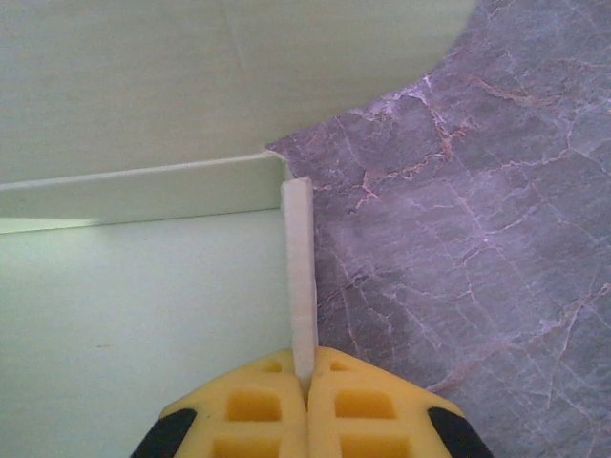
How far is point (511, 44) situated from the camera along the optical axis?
0.438 ft

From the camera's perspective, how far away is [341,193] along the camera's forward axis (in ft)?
0.429

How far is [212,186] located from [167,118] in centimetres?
4.5

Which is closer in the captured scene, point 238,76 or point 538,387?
point 538,387

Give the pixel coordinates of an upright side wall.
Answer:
[300, 267]

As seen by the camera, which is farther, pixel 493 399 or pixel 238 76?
pixel 238 76

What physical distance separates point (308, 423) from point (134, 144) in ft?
0.397

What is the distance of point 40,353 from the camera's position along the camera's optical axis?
128 millimetres

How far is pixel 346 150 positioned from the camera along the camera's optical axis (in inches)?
5.26

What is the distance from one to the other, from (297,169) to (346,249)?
3.4cm

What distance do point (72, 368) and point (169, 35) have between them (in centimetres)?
12.9

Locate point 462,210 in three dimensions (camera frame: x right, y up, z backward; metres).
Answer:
(0.051, 0.005, -0.124)

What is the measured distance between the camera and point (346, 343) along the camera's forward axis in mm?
121

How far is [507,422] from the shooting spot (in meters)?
0.110

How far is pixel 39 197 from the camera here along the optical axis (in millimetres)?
116

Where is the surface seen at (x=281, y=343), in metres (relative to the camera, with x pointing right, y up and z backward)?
(-0.009, -0.037, -0.119)

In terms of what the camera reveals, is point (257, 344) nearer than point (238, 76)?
Yes

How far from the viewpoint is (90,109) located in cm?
14.6
